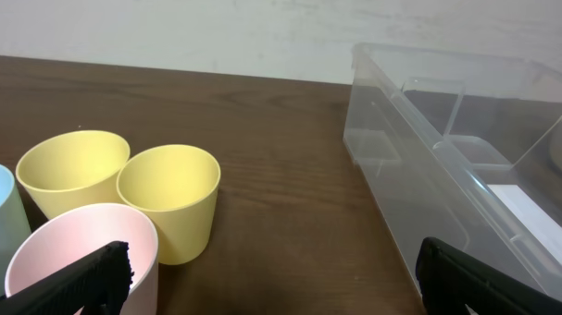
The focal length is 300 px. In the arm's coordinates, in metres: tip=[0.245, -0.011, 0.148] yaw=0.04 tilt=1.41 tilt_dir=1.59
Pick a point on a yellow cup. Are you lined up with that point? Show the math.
Yellow cup: at (169, 176)
Where the gripper would land, going straight down: below the picture
Error right in the picture ≈ -0.075 m
Error up in the picture ≈ 0.151 m
Picture right, in the arm's axes = (cos(yaw), sin(yaw)) = (cos(0.04), sin(0.04)) = (0.999, 0.040)
Picture up, in the arm's axes = (-sin(yaw), cos(yaw)) = (-0.040, 0.999)
Move = error right × picture right + error up × picture up = -0.075 × (0.999, 0.040) + 0.151 × (-0.040, 0.999) = (-0.081, 0.148) m
New position = tip + move = (0.245, -0.011) + (-0.081, 0.148) = (0.164, 0.137) m
Length of the move = √((-0.081)² + 0.148²) = 0.169 m
Lined up (within 0.02 m)? 0.169 ≥ 0.02, so no
